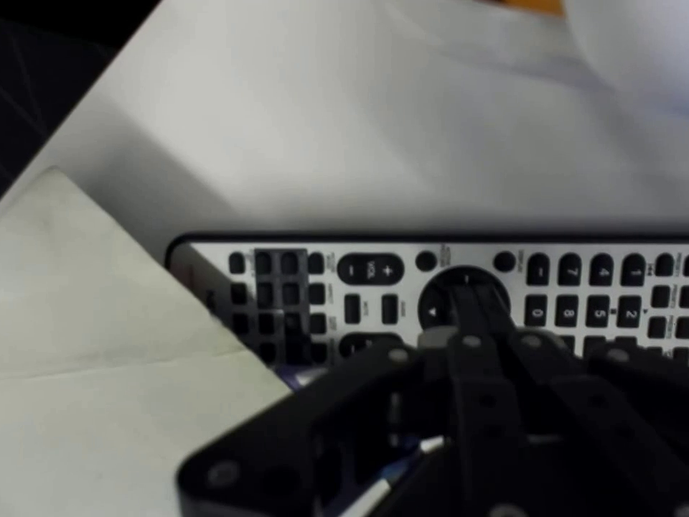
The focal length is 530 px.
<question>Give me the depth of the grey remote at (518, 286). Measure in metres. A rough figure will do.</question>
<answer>0.17m</answer>
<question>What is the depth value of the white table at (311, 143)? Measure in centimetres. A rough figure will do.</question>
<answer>18cm</answer>
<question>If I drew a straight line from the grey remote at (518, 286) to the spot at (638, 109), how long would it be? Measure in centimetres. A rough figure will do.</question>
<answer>7cm</answer>
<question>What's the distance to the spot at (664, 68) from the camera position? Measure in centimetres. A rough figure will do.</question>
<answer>16cm</answer>
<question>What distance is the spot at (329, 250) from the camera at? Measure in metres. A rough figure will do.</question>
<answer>0.17m</answer>
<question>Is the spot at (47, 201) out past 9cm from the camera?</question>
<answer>Yes</answer>
